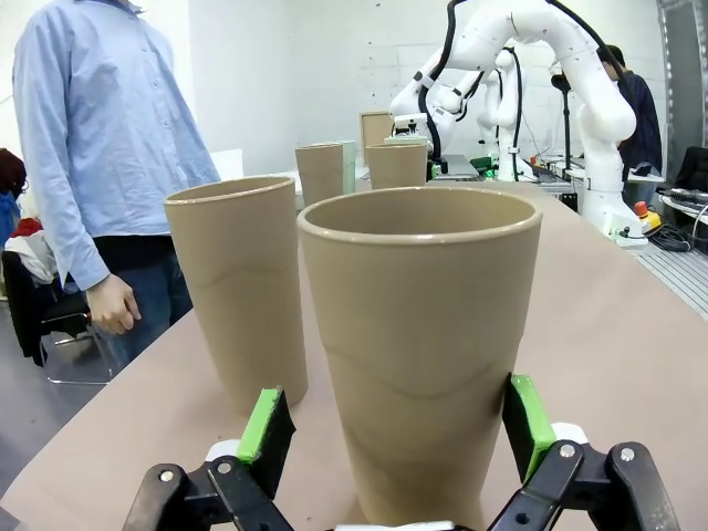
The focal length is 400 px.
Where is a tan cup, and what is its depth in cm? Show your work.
Location: (396, 166)
Edge pixels: (368, 166), (426, 166)
Size in pixels = 426 − 368 = 58 px
Actual size ≈ 8.2 cm
Depth = focal length × actual size ÷ size in pixels = 400 × 8.2 ÷ 58 = 56.6 cm
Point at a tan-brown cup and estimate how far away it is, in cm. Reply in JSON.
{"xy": [235, 232], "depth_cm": 22.5}
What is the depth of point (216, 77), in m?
2.083
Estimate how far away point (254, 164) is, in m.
2.636
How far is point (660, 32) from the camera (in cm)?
261.0
